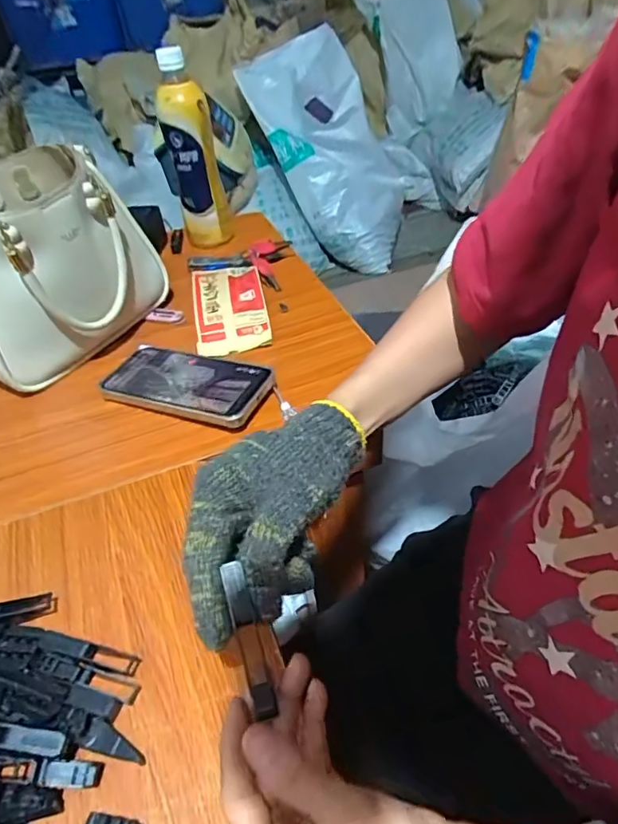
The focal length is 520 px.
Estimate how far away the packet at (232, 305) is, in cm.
60.8
